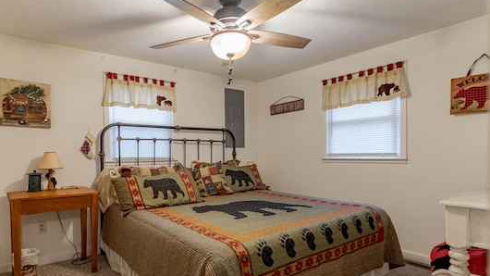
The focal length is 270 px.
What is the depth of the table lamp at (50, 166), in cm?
268.8
